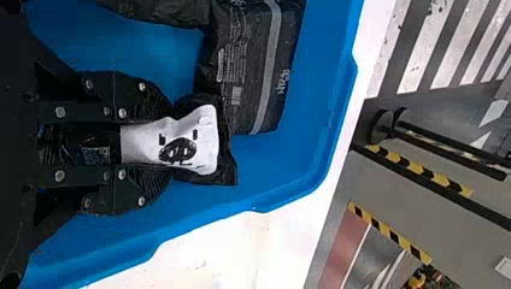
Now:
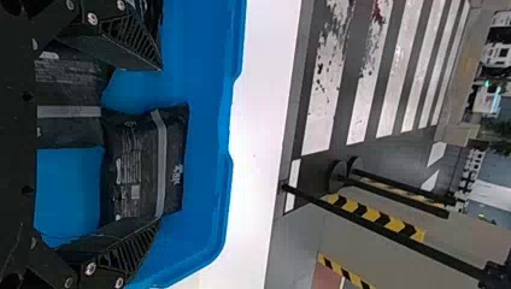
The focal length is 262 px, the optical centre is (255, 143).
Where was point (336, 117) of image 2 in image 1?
[392, 61]
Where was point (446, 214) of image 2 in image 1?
[503, 176]
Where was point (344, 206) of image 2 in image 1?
[387, 156]
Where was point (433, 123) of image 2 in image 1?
[499, 77]
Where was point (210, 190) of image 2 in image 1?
[324, 104]
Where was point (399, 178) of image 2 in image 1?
[445, 136]
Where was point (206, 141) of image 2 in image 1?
[329, 37]
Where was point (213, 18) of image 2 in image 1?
out of view
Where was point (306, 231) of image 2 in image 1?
[341, 179]
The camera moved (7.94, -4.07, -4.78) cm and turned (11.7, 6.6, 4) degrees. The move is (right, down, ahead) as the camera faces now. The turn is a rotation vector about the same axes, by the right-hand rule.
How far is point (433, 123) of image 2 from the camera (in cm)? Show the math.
Match in image 1: (499, 77)
Lens distortion: small
Corrected for the turn = (499, 77) rotated by (-11.7, -6.6, -4) degrees = (439, 121)
Disparity in x = 439 - 433 = 6 px, too small to triangulate
Estimated depth ≈ 498.8 cm
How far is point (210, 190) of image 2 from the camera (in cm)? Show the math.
Match in image 1: (324, 104)
Lens distortion: small
Corrected for the turn = (324, 104) rotated by (-11.7, -6.6, -4) degrees = (291, 155)
Disparity in x = 291 - 210 = 81 px
Pixels from centre = 291 - 255 = 36 px
Depth = (focal length · move right - pixels from centre · move ahead) / disparity = (262 · 7.94 - 36 · (-4.78)) / 81 = (2080.28 - (-172.08)) / 81 = 2252.36 / 81 = 27.8 cm
